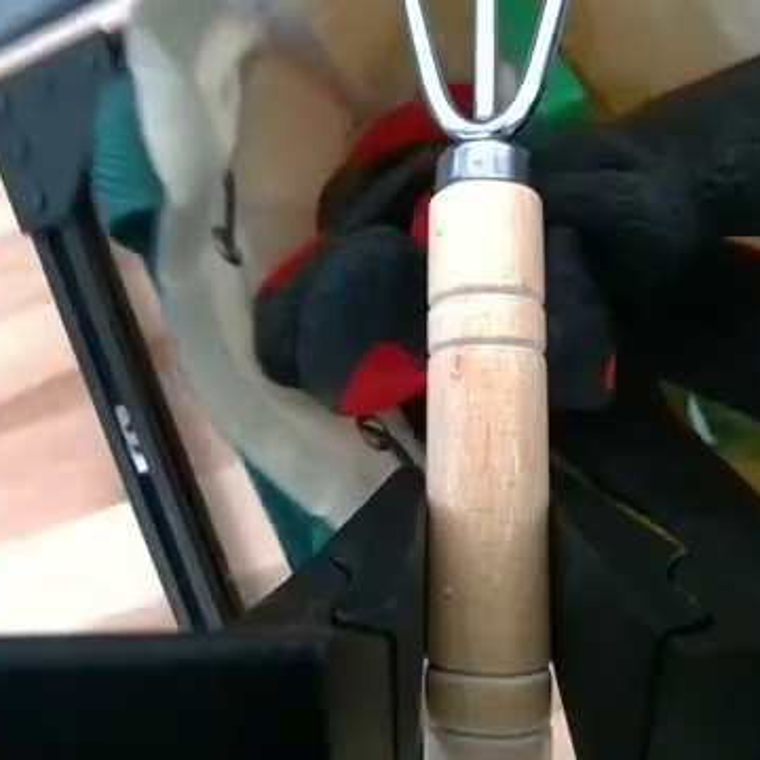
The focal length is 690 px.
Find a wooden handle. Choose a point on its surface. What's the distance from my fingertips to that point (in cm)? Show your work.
Where the fingertips would meet: pixel (482, 506), depth ≈ 11.0 cm
Wooden handle: pixel (486, 254), depth ≈ 9.5 cm
Ahead = object depth - fingertip depth = 9.5 - 11.0 = -1.5 cm
Right of the fingertips ≈ -0.1 cm
Down from the fingertips ≈ -3.7 cm
Straight-line distance = √(ahead² + right² + down²) = √((-1.5)² + (-0.1)² + (-3.7)²) = 4.0 cm
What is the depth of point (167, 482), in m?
0.28
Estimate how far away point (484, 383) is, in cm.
9.2
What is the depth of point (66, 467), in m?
0.30
